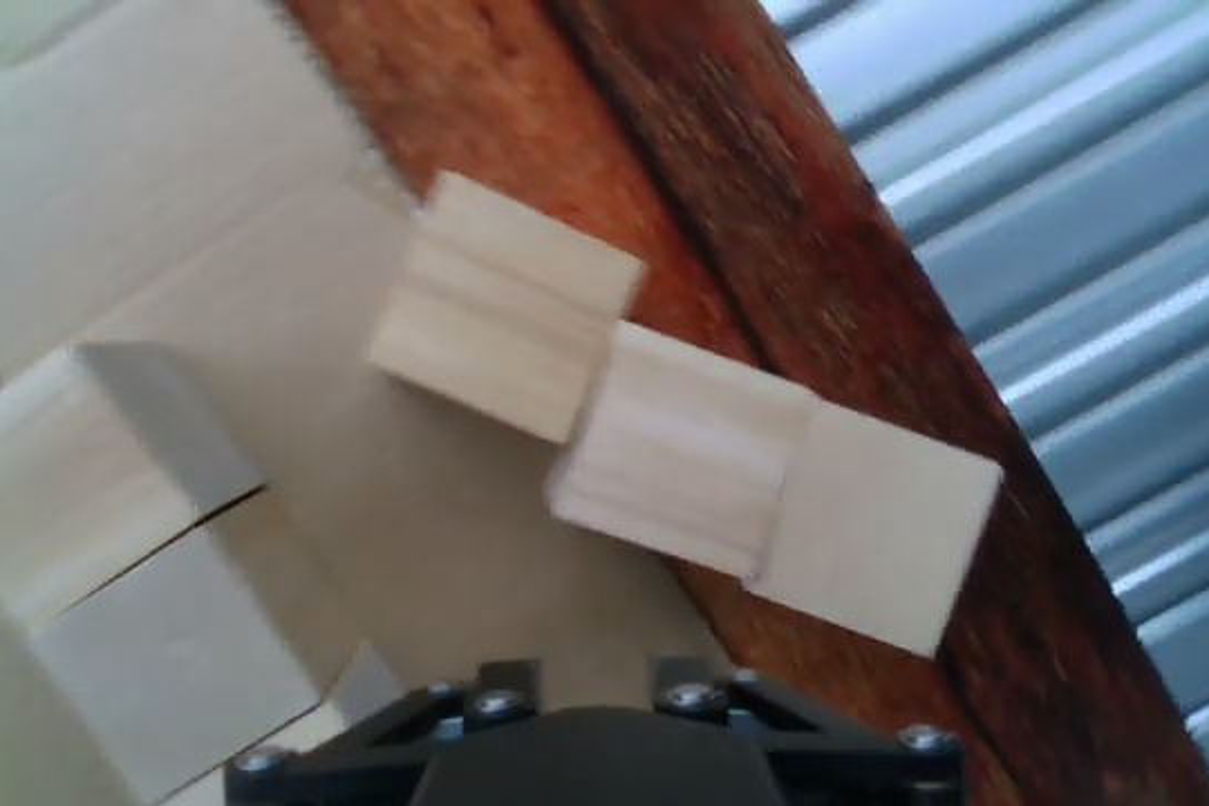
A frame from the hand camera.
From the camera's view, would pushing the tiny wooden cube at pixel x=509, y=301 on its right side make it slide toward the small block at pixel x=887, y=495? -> no
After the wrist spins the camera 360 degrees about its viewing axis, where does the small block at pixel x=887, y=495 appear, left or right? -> right
